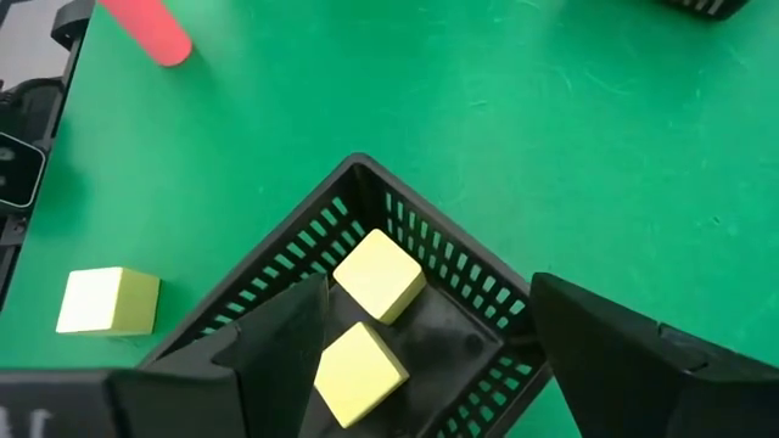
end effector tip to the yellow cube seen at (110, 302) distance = 175 mm
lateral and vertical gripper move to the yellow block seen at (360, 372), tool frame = 23 mm left, then 56 mm down
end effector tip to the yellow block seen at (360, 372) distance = 67 mm
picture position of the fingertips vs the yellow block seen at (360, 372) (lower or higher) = higher
